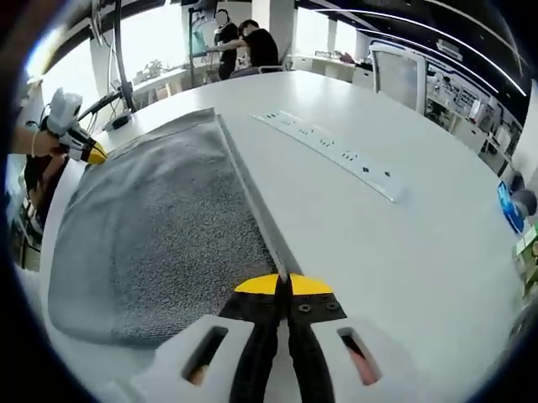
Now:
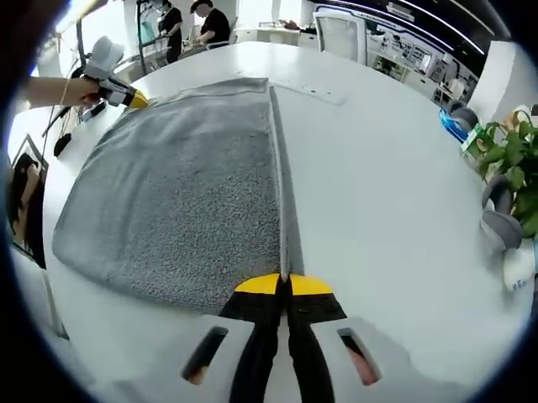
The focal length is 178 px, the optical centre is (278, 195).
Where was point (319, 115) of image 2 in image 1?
[365, 228]
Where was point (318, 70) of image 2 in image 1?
[374, 123]
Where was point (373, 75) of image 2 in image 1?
[435, 134]
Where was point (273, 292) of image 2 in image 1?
on the gripper
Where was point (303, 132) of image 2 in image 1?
[328, 272]
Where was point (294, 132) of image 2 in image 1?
[312, 271]
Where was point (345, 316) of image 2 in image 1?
on the gripper
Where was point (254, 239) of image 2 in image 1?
moved
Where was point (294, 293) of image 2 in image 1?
on the gripper
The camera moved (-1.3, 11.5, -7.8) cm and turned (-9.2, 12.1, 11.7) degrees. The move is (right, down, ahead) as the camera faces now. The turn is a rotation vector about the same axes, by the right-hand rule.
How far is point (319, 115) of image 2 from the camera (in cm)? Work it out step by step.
Match in image 1: (365, 228)
Lens distortion: too large to triangulate
Estimated depth: about 24.7 cm
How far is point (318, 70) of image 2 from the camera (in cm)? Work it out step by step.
Match in image 1: (374, 123)
Lens distortion: too large to triangulate
Estimated depth: about 40.6 cm
